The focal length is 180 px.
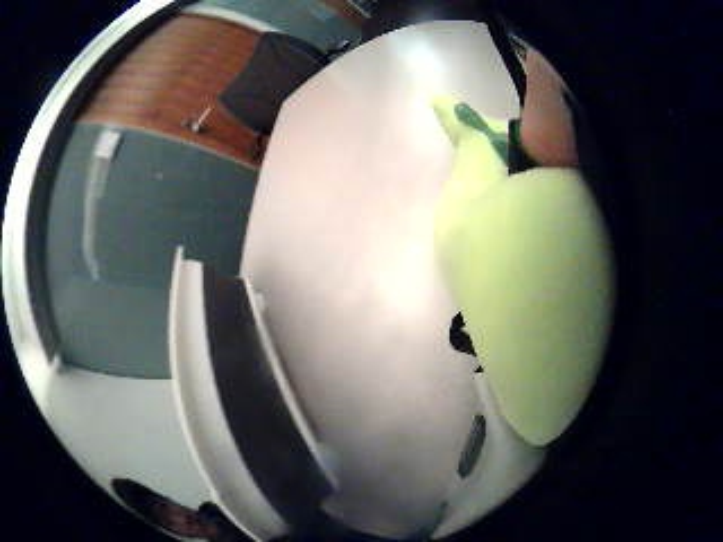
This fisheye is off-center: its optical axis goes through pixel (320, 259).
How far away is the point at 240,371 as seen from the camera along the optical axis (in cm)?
12.8

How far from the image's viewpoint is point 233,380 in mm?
115
